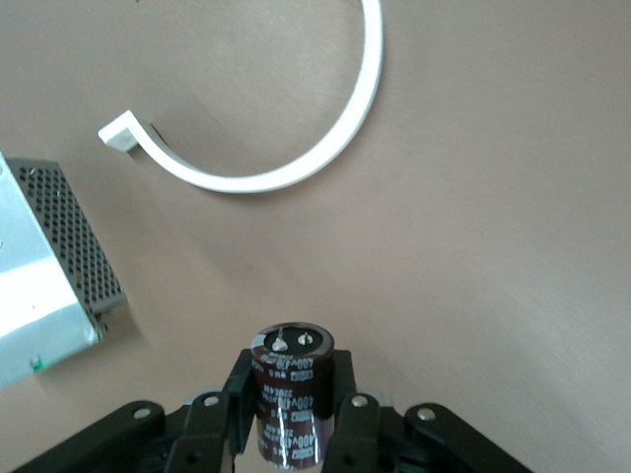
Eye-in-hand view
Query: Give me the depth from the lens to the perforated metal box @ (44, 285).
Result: 23.2 cm
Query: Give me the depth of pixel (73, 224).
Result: 25.4 cm
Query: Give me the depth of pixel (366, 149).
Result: 22.9 cm
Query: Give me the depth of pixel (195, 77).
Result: 24.0 cm
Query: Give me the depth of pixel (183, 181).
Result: 24.9 cm
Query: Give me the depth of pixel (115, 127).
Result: 22.6 cm
